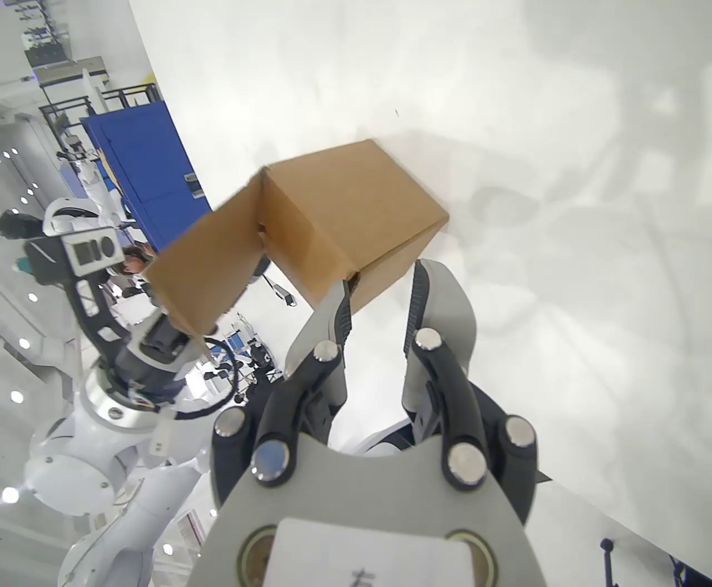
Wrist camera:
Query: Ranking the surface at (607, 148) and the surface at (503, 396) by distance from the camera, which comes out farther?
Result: surface at (503, 396)
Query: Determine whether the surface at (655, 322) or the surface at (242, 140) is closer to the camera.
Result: surface at (655, 322)
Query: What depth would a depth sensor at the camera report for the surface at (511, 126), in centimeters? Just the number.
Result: 12.2
